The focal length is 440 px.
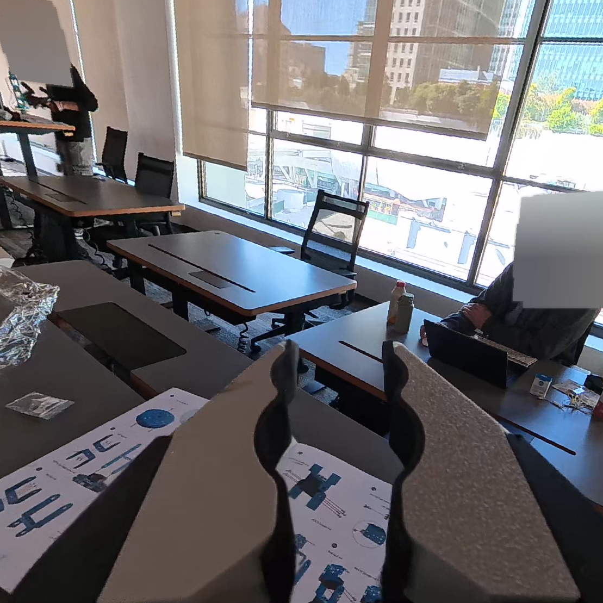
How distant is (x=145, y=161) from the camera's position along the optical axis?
3788 mm

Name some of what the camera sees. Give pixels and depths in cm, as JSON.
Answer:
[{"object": "flat booklet", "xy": [12, 511], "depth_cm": 39.9}]

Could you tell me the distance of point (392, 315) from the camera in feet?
6.26

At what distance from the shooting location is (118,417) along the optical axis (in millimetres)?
541

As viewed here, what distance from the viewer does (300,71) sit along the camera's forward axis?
14.467 ft

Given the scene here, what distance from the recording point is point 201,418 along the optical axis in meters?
0.10

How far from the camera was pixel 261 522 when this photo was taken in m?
0.07

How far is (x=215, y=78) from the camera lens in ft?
16.63

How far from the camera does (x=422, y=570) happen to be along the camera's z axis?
60mm
